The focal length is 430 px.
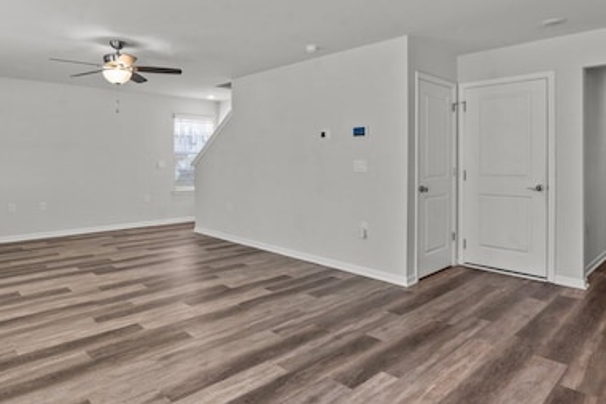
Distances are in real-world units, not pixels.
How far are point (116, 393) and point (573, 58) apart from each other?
16.0 feet

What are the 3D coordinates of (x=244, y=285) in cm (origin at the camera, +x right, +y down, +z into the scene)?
(-62, 82, 439)

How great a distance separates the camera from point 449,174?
5.10 meters

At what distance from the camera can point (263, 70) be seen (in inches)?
231

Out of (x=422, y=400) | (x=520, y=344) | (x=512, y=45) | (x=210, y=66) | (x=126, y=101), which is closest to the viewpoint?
(x=422, y=400)

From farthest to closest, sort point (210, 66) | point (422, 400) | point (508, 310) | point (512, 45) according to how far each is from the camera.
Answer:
point (210, 66) → point (512, 45) → point (508, 310) → point (422, 400)

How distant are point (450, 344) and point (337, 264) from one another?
2.08 metres

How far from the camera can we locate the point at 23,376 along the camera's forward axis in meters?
2.52

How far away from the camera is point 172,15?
11.7ft

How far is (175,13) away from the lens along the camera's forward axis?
3.52 metres

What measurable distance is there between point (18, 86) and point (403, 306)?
6.42 m

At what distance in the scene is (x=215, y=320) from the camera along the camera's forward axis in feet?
11.3

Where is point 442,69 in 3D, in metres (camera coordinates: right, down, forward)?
(1.57, -1.53, 4.83)

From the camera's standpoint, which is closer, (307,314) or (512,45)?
(307,314)

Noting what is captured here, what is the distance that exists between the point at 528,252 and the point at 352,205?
191 cm

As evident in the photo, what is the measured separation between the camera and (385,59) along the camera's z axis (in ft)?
14.7

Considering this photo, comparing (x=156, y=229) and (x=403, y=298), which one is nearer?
(x=403, y=298)

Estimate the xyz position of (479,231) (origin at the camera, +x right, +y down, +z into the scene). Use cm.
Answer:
(201, 31, 513)

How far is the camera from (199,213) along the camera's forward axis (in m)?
7.42

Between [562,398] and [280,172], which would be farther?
[280,172]

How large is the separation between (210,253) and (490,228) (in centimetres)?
347

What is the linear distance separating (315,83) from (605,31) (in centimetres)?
294

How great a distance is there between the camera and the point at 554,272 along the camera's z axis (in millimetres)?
4669
